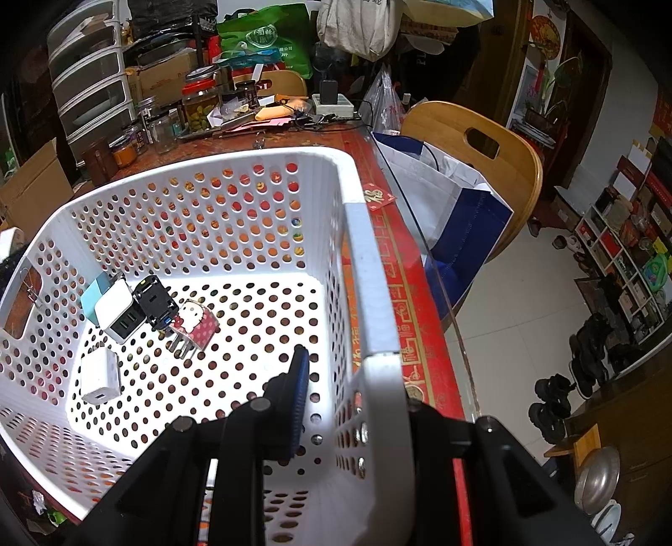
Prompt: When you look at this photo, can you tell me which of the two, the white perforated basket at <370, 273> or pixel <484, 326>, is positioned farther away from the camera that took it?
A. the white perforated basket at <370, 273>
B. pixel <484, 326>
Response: B. pixel <484, 326>

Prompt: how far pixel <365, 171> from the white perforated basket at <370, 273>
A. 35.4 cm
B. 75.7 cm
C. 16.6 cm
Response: A. 35.4 cm

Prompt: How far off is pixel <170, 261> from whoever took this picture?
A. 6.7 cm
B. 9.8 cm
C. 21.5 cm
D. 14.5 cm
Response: C. 21.5 cm

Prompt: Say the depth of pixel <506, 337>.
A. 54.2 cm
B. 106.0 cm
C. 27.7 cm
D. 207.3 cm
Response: B. 106.0 cm

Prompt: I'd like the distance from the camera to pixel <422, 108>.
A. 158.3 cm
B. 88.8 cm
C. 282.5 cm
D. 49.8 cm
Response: D. 49.8 cm

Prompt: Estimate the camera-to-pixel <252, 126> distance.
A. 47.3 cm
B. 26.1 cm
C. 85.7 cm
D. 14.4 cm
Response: A. 47.3 cm

